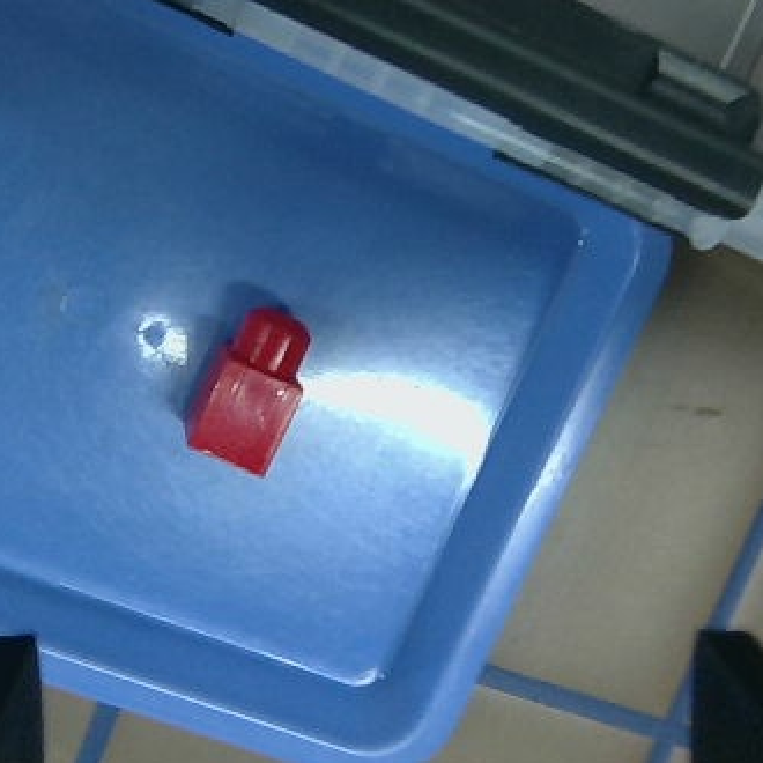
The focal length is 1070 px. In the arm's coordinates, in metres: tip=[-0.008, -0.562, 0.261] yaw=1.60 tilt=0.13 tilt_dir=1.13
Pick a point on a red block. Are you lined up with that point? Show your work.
Red block: at (250, 391)
Spot straight below the gripper: (246, 310)
Gap right in the image: about -0.001 m
Gap up in the image: about -0.026 m
Image right, in the arm's axes = (cos(yaw), sin(yaw)) = (cos(1.60), sin(1.60)) = (-0.029, 1.000)
Image up, in the arm's axes = (-sin(yaw), cos(yaw)) = (-1.000, -0.029)
Move = gap right * image right + gap up * image up = -0.001 * (-0.029, 1.000) + (-0.026) * (-1.000, -0.029) = (0.026, 0.000) m
New position = tip + move = (-0.008, -0.562) + (0.026, 0.000) = (0.018, -0.562) m
Distance to move = sqrt(0.026^2 + 0.000^2) = 0.026 m
Lined up (within 0.02 m)? 0.026 >= 0.02, so no
